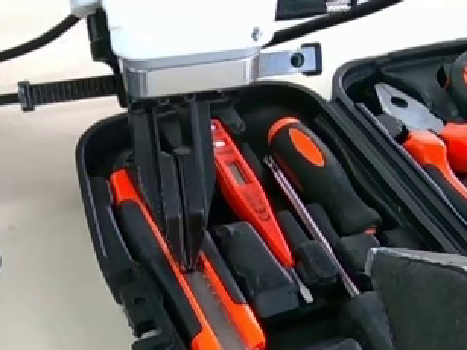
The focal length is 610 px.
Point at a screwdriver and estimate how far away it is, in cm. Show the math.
Location: (301, 154)
Edges: (301, 194), (339, 164)
Size in the image = √((339 - 301)² + (194 - 164)²) = 48 px
Physical size ≈ 2.2 cm
Distance = focal length × physical size / size in the image = 610 × 2.2 / 48 = 28.0 cm
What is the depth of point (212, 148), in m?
0.232
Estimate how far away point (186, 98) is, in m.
0.214
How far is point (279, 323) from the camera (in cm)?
24.6
